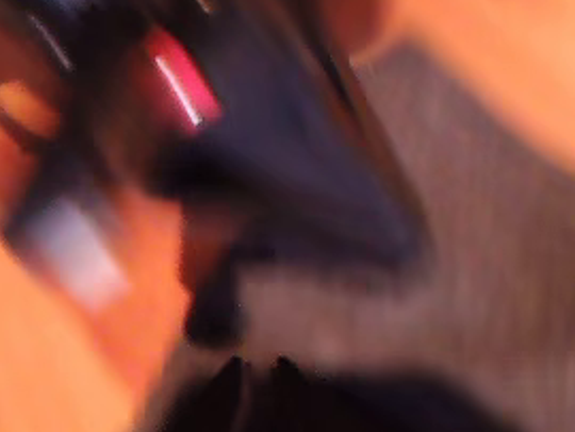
Is the spot at pixel (x=177, y=322) nearer the camera than the spot at pixel (x=311, y=228) is? Return JSON.
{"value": false}
In this photo, does the spot at pixel (x=13, y=373) lie less than 10 cm from the point the shot was taken from? Return JSON.
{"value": false}
What is the distance between the camera and the spot at pixel (x=5, y=177) in centimeters? Return JSON.
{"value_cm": 36.4}
How much farther than the spot at pixel (x=196, y=147) is the spot at pixel (x=480, y=111) from the camera in centimeters? Return JSON.
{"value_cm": 15.2}
